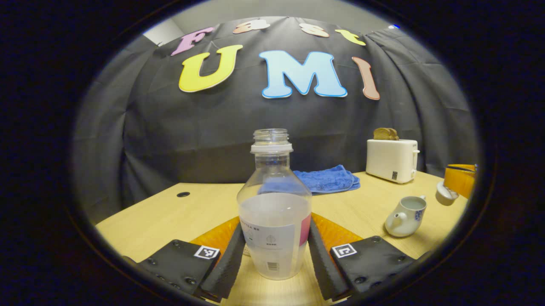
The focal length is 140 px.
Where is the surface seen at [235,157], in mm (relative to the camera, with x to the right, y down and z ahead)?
(-140, 7, 499)

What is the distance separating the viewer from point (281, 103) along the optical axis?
46.3cm

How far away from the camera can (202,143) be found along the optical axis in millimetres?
482

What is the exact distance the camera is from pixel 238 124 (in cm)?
47.3

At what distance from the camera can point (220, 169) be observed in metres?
0.511

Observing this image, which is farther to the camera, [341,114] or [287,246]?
[341,114]

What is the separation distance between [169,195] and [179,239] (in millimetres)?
324

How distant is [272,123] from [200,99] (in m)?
0.322

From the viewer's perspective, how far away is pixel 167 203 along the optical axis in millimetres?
328

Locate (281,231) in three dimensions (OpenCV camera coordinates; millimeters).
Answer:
(6, 61, 81)

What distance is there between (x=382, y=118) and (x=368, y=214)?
0.536 meters

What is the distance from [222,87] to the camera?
45.2 cm

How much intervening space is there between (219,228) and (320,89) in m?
0.560

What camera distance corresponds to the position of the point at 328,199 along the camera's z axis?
1.073 feet

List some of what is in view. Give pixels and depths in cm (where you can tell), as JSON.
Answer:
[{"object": "table", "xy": [170, 216], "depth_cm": 25.0}, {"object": "teapot", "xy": [404, 219]}, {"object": "blue towel", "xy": [328, 180], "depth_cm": 39.3}, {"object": "toaster", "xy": [391, 159]}, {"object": "water bottle", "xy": [274, 221]}]

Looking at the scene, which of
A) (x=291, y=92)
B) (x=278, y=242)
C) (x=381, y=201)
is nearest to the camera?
(x=278, y=242)

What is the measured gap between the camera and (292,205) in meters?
0.086

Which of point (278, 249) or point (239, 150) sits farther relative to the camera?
point (239, 150)
